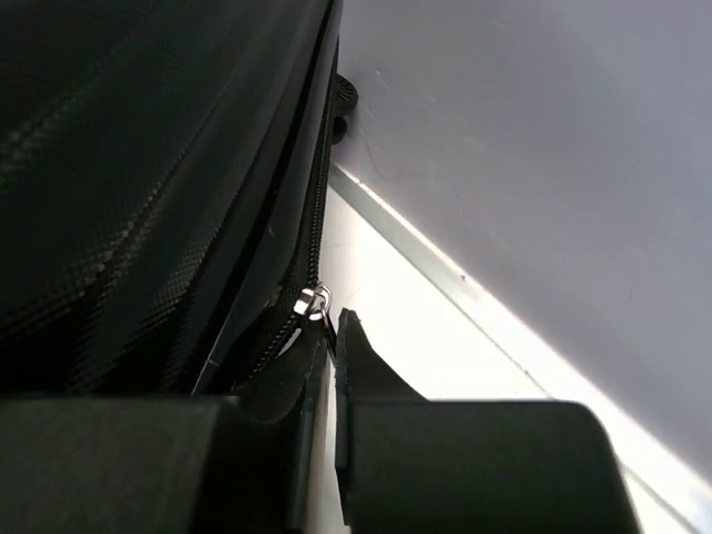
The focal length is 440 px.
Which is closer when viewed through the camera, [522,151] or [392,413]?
[392,413]

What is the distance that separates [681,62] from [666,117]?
0.058ft

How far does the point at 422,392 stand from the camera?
22.2 cm

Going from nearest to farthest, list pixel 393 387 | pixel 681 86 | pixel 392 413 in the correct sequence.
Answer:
pixel 392 413 < pixel 393 387 < pixel 681 86

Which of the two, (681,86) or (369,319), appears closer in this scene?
(681,86)

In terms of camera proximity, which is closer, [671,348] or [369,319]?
[671,348]

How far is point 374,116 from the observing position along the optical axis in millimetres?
286

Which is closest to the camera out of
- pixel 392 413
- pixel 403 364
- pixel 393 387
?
pixel 392 413

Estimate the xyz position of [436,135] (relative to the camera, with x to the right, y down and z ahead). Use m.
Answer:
(0.046, -0.081, 0.250)

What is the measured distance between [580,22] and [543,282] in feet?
0.410

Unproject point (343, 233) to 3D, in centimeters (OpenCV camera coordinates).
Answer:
(-0.9, -2.8, 29.6)

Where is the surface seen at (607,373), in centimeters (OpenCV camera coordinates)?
(13.1, 5.2, 22.2)

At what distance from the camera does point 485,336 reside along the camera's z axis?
24.9cm

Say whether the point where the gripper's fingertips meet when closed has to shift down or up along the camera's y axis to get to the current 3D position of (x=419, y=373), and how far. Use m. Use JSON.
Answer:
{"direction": "down", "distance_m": 0.036}

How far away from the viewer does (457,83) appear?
0.721 ft

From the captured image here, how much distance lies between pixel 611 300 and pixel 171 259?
19.4 cm

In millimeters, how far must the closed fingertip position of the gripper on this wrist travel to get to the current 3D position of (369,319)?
103

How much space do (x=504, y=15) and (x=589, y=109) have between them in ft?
0.179

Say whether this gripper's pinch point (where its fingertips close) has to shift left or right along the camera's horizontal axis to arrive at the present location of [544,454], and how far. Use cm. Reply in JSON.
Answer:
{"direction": "right", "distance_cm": 2.0}

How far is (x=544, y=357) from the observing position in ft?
0.795

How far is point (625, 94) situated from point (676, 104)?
0.017 meters

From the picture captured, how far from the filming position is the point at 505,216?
0.772 ft

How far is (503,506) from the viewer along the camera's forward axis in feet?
0.091

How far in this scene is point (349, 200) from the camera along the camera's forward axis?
0.319 meters

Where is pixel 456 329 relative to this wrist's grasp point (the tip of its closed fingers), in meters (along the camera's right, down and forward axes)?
(0.064, 0.016, 0.101)

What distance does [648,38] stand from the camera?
0.144m

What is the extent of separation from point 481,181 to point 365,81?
0.104 m
